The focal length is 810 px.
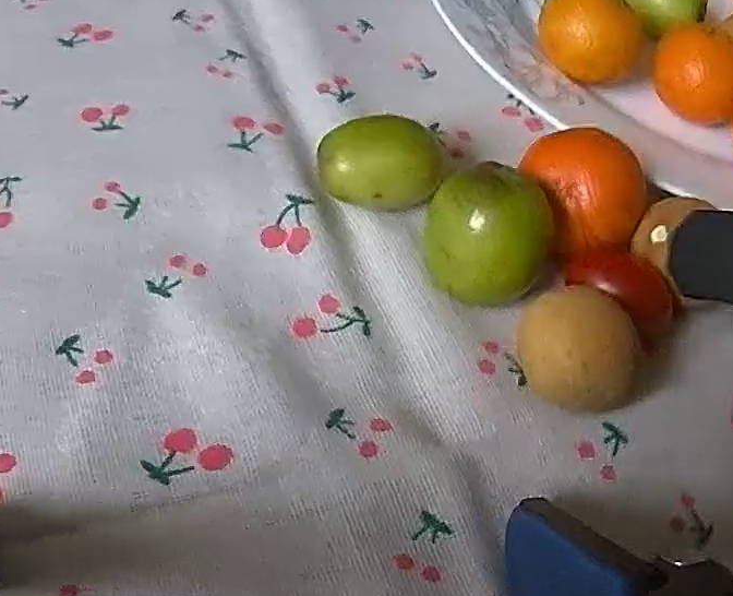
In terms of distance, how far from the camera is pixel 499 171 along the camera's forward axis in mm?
181

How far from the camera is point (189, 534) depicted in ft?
0.49

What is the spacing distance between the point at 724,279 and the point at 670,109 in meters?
0.10

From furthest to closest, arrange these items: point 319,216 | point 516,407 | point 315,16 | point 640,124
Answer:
point 315,16
point 640,124
point 319,216
point 516,407

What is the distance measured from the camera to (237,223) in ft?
0.66

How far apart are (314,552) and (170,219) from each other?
0.306 ft

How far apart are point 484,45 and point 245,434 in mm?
140

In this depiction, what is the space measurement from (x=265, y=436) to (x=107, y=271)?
0.06m

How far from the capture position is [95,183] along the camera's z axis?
0.672 feet

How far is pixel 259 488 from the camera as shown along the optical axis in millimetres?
158

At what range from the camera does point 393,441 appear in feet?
0.55

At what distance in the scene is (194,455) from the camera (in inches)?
6.32

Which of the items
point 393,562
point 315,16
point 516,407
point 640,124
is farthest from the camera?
point 315,16

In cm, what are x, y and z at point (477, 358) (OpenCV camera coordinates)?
(2.5, 1.4, 18.4)

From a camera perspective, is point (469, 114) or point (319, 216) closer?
point (319, 216)

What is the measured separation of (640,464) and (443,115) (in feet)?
0.38

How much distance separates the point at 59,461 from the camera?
156 millimetres

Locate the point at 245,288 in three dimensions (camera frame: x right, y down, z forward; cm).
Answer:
(-2.8, -0.2, 19.0)

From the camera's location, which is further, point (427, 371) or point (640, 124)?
point (640, 124)

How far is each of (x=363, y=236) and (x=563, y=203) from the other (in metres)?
0.05

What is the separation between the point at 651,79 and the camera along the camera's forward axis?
0.821 feet

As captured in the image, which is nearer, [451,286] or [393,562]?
[393,562]

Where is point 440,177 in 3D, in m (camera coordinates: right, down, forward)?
(0.019, -0.030, 0.202)
